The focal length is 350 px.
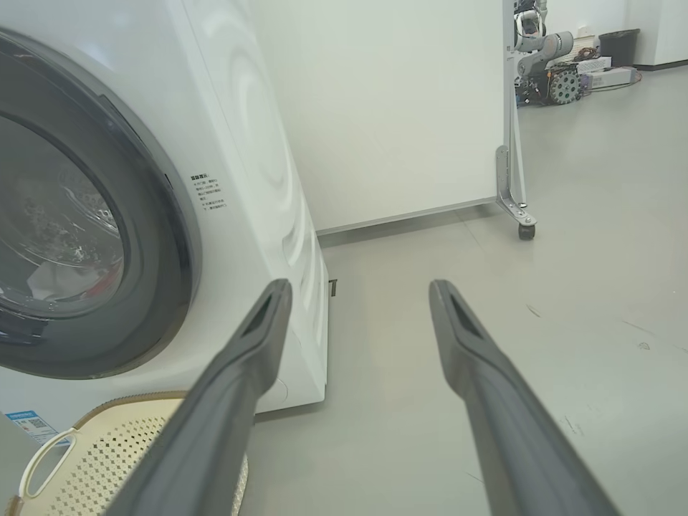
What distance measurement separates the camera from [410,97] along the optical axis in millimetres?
928

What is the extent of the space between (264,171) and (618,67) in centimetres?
289.2

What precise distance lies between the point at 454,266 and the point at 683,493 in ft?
2.08

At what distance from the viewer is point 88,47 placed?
1.164ft

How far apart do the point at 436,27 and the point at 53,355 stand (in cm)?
100.2

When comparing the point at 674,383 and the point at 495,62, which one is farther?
the point at 495,62

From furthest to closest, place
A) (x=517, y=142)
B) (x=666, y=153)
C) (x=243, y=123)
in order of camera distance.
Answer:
1. (x=666, y=153)
2. (x=517, y=142)
3. (x=243, y=123)

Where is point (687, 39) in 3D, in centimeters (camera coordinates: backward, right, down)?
(-217.5, 219.3, -140.5)

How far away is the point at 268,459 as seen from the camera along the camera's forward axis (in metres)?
0.58

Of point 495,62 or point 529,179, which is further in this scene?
point 529,179

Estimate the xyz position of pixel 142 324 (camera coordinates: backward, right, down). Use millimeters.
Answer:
(-466, -271, 89)

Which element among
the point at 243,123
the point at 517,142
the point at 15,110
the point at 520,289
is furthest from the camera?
the point at 517,142

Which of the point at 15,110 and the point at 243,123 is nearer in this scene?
the point at 15,110

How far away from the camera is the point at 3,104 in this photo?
0.37m

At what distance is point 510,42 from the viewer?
0.88 m

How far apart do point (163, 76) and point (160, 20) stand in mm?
49

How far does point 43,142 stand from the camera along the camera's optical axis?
423 millimetres

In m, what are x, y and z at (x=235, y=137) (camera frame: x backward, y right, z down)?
(-0.463, -0.139, -0.154)

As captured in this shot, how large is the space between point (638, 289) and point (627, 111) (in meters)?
1.61

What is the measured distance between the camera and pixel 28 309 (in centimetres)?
50.4

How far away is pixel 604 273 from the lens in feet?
2.58

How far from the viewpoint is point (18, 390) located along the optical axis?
574 millimetres

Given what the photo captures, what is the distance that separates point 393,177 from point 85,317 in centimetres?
80.8
